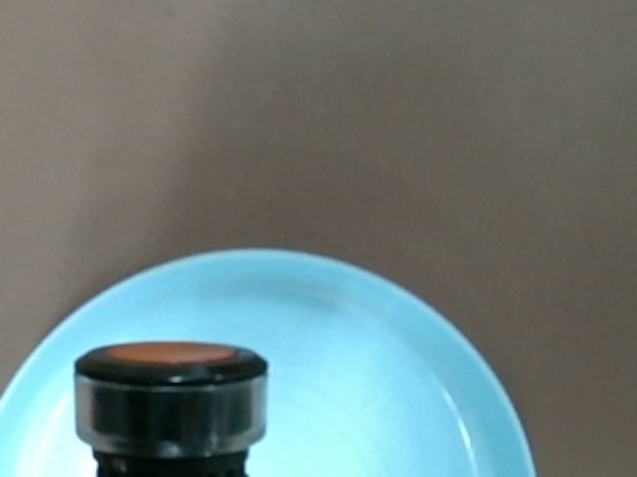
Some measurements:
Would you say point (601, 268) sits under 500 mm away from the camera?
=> Yes.
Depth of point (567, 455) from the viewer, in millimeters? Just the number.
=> 276
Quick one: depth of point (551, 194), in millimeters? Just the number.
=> 278
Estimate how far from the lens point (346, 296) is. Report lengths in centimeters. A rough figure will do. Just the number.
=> 25
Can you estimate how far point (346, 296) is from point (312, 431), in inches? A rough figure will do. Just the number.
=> 2
